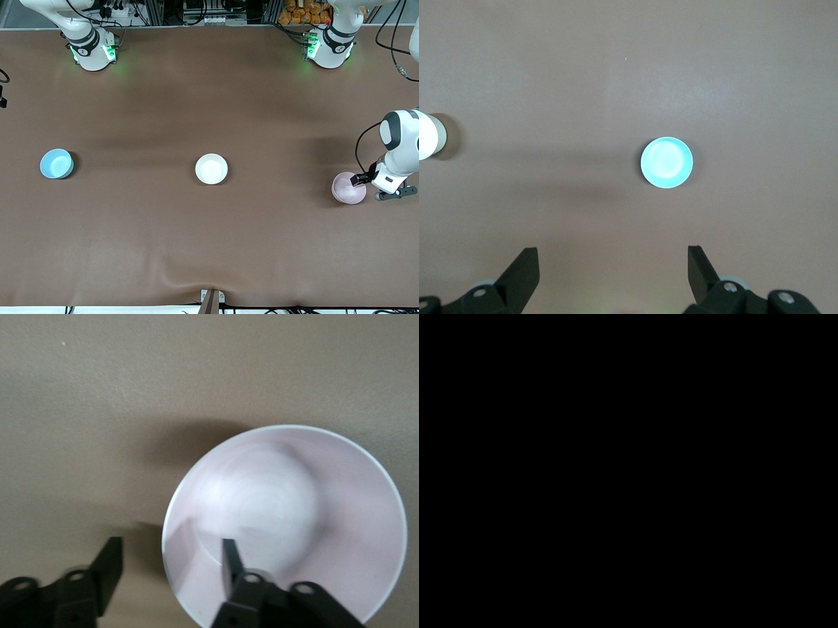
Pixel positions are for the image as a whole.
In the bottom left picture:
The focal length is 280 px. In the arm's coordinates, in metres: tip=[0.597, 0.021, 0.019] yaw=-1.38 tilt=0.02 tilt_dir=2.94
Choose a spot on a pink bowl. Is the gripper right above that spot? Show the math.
Pink bowl: at (288, 512)
Where the gripper would land: (171, 563)
Error right in the image ≈ 0.074 m
Error up in the image ≈ 0.024 m
Image right, in the arm's axes = (cos(yaw), sin(yaw)) = (cos(-1.38), sin(-1.38)) = (0.190, -0.982)
Image up, in the arm's axes = (-sin(yaw), cos(yaw)) = (0.982, 0.190)
Move = error right * image right + error up * image up = 0.074 * (0.190, -0.982) + 0.024 * (0.982, 0.190) = (0.038, -0.068) m
New position = tip + move = (0.597, 0.021) + (0.038, -0.068) = (0.635, -0.047) m
Length of the move = sqrt(0.038^2 + (-0.068)^2) = 0.078 m
Lined up (within 0.02 m)? 0.078 >= 0.02, so no
